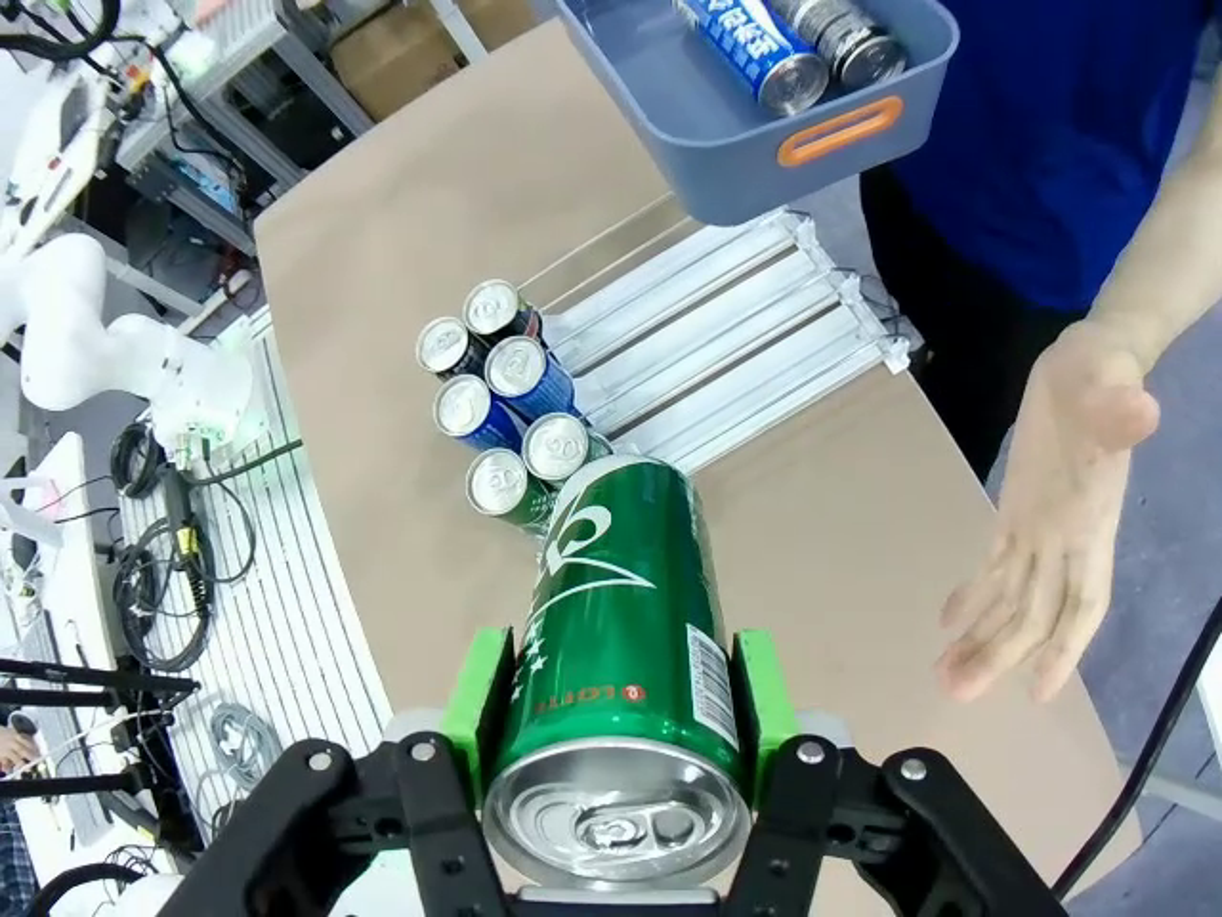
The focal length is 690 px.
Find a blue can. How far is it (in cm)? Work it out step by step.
Pixel: (468, 411)
Endpoints: (456, 439), (499, 401)
Size in the image = √((499 - 456)² + (439 - 401)²) = 57 px
Real size ≈ 4.5 cm
Depth = focal length × real size / size in the image = 690 × 4.5 / 57 = 54.5 cm
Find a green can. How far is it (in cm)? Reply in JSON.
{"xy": [617, 774], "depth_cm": 10.2}
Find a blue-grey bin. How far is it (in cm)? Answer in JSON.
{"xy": [732, 161], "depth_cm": 33.7}
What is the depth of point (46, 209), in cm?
135.8
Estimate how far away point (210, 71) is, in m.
1.33
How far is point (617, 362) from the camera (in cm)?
66.0
